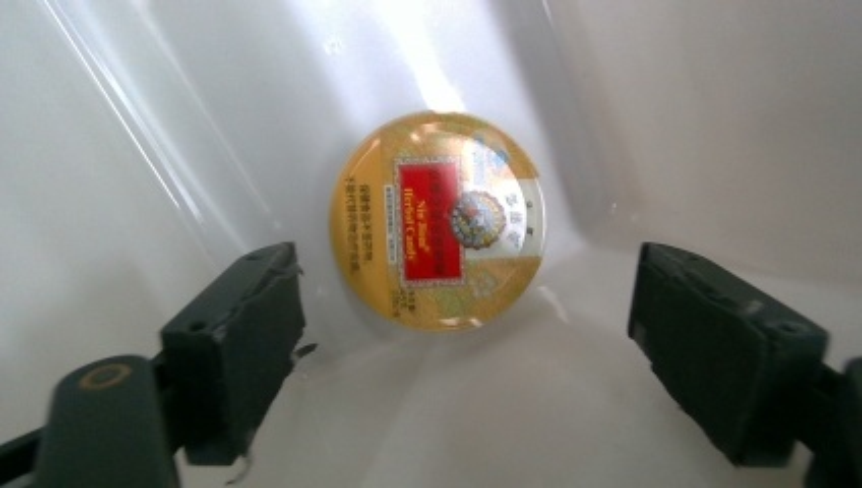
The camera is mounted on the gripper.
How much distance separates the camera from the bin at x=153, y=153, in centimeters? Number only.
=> 15.0
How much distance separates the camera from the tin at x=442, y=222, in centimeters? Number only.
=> 14.7
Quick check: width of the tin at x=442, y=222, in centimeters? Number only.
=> 7.2
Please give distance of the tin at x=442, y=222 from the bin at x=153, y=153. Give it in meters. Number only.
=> 0.101
